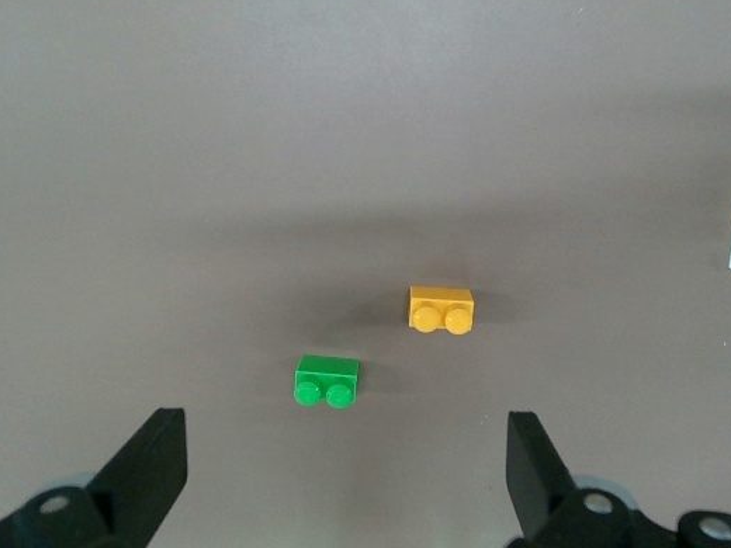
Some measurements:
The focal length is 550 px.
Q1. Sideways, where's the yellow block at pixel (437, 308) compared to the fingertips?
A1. 6.2cm right

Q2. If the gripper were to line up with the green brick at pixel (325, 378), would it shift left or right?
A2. left

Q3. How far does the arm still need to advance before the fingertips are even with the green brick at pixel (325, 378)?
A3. approx. 37.6cm

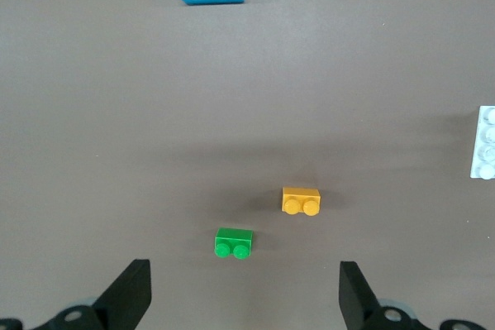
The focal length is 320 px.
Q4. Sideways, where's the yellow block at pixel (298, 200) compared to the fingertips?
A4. 6.2cm right

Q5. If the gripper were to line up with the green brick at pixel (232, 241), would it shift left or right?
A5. left

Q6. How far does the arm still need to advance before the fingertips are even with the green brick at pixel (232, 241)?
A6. approx. 37.6cm

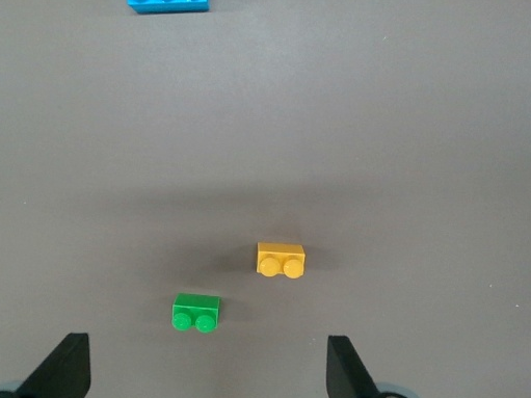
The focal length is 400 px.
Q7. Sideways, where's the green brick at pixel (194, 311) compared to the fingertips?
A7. 4.7cm left

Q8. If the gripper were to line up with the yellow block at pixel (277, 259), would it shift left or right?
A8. right

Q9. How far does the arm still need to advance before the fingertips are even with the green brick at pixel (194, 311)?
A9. approx. 37.6cm

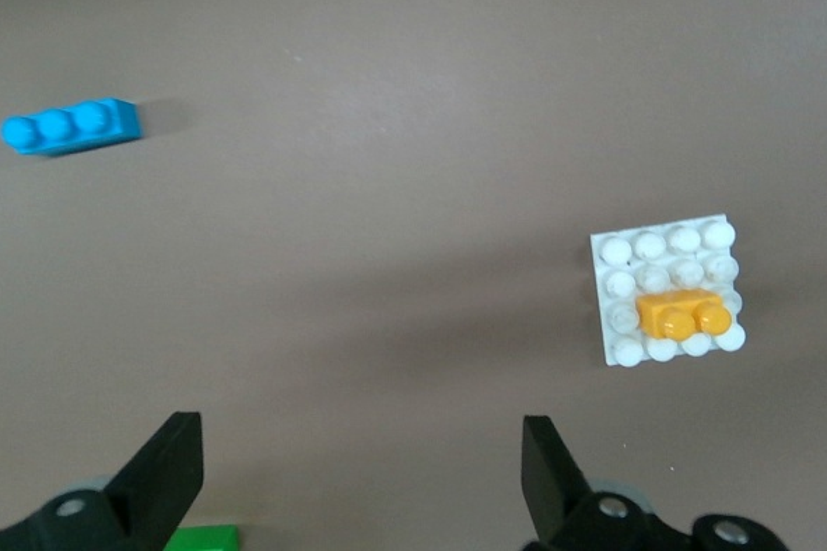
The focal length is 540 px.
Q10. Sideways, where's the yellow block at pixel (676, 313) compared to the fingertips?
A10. 24.7cm right

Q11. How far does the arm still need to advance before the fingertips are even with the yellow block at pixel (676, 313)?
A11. approx. 29.4cm

